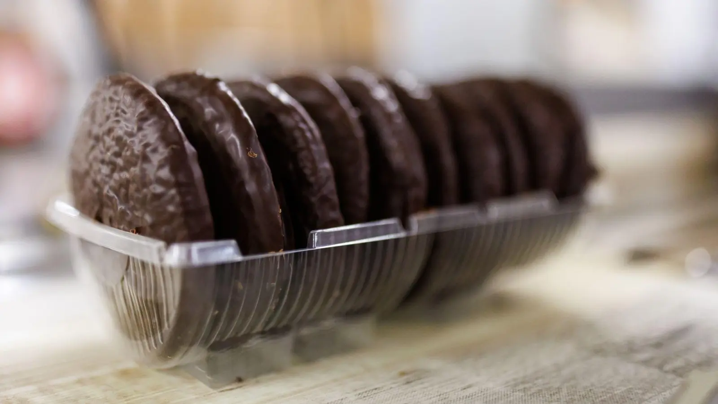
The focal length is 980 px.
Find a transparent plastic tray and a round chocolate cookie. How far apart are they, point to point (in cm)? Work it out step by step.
Transparent plastic tray: at (299, 284), depth ≈ 25.0 cm
Round chocolate cookie: at (145, 204), depth ≈ 23.2 cm
Difference across the image ≈ 4.1 cm
Depth difference = 25.0 − 23.2 = 1.8 cm
Straight-line distance = √(difference across the image² + depth difference²) = √(4.1² + 1.8²) = 4.5 cm
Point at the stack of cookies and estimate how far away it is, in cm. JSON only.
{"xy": [314, 154], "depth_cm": 25.0}
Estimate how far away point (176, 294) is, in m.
0.23
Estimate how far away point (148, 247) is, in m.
0.23
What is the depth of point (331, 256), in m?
0.25
